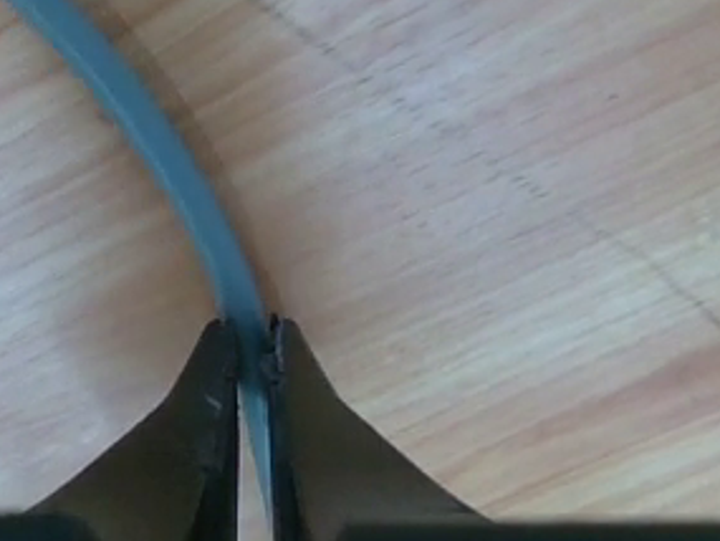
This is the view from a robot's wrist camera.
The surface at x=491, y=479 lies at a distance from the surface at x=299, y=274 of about 2.0 inches.
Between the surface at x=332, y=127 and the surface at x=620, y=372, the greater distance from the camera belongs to the surface at x=620, y=372.
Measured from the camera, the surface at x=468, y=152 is 5.7 inches away.
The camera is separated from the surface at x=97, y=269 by 5.6 inches.
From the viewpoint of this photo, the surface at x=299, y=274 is 5.8 inches away.
